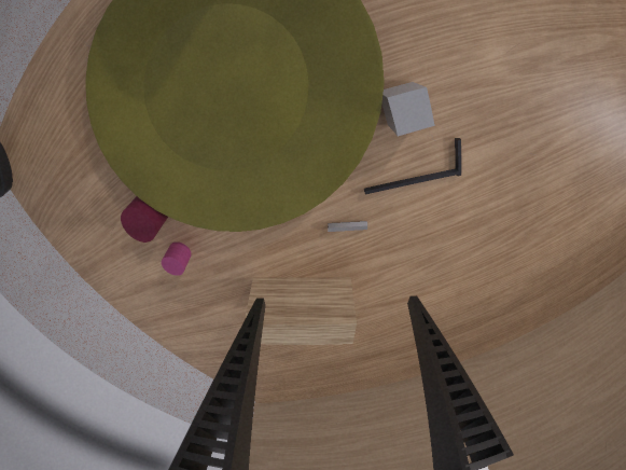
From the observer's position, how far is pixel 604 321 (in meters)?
0.305

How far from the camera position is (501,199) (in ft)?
0.728

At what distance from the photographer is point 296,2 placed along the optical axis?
12.3cm

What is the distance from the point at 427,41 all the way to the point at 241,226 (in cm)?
20.0

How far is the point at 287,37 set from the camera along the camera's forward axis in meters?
0.143

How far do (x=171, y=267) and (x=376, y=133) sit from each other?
8.81 inches

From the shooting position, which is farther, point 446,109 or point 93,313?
point 93,313

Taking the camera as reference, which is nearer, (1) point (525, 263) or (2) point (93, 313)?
(1) point (525, 263)

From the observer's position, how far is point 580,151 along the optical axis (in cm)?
18.0

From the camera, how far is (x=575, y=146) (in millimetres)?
178

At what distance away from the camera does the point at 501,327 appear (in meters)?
0.377

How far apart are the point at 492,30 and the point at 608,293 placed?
62.1 cm

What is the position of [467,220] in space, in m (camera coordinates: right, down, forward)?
(0.151, -0.013, 0.237)

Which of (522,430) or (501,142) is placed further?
(522,430)

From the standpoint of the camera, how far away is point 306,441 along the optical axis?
1.510ft

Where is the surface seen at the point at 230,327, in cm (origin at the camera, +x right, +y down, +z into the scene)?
(-11.4, 12.7, 34.8)

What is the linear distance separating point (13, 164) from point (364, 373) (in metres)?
0.636
